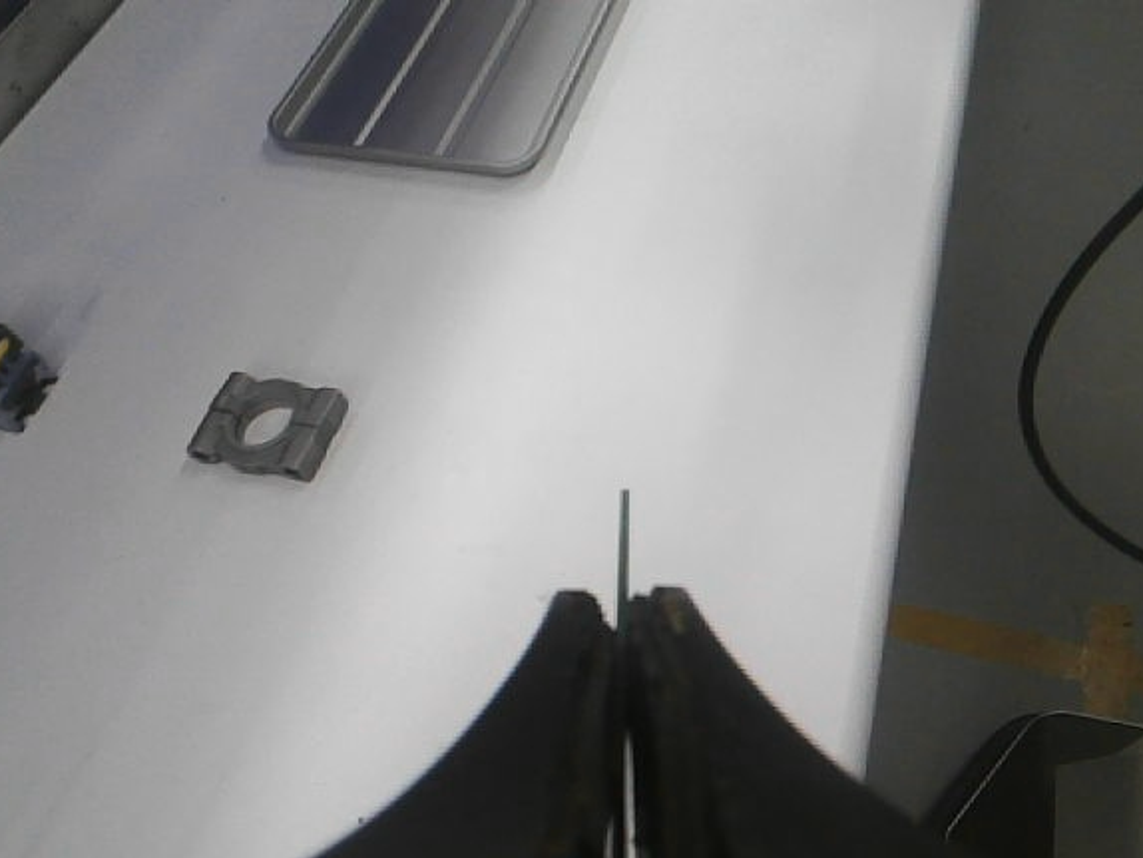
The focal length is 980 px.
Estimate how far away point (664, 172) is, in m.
0.445
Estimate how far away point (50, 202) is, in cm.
47.9
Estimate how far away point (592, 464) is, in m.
0.365
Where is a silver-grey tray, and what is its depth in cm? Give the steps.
Position in the image: (447, 84)
Edges: (291, 87), (572, 87)
Size in pixels = 572 - 291 = 281 px
True size ≈ 14.4 cm
Distance = focal length * true size / size in pixels = 980 * 14.4 / 281 = 50.2 cm
